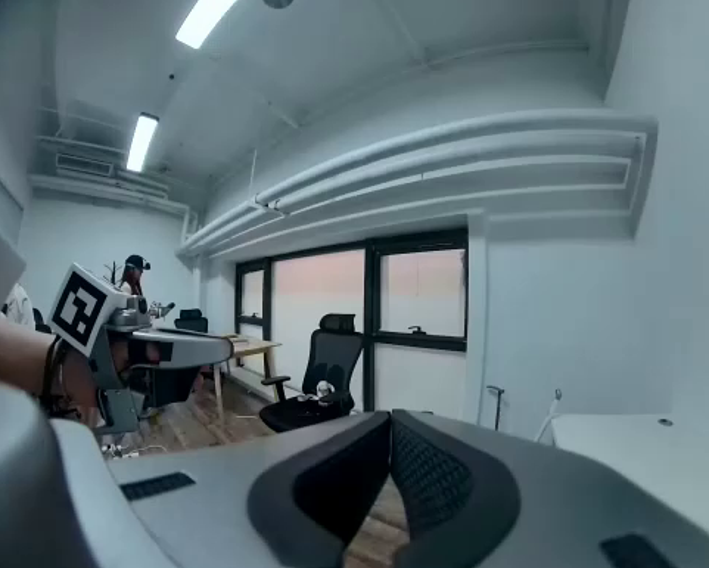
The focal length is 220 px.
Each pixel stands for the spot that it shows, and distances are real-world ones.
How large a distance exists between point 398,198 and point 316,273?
4.287 ft

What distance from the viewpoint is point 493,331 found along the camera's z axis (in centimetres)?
118.2

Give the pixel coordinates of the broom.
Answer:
(552, 416)

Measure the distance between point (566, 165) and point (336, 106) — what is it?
84.17 inches

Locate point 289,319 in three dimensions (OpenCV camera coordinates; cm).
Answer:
(-82.6, 43.9, 279.1)

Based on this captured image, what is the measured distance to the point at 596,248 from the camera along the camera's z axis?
0.833 metres

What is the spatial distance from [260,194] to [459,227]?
1.635 m

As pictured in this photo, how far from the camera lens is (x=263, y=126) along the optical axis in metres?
2.373

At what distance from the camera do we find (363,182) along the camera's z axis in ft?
4.757

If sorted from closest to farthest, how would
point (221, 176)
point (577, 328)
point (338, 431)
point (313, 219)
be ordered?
point (338, 431)
point (577, 328)
point (313, 219)
point (221, 176)

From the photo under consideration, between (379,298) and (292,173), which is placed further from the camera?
(292,173)

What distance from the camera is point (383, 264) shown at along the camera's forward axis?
2037mm

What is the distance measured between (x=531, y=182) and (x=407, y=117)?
1.056 m

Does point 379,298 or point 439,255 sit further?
point 379,298

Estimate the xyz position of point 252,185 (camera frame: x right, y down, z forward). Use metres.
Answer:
(-1.373, -1.312, 2.808)

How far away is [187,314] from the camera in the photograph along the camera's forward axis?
3.083 metres

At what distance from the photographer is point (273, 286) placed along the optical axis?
3067mm

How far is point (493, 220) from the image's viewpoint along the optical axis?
1.233 meters
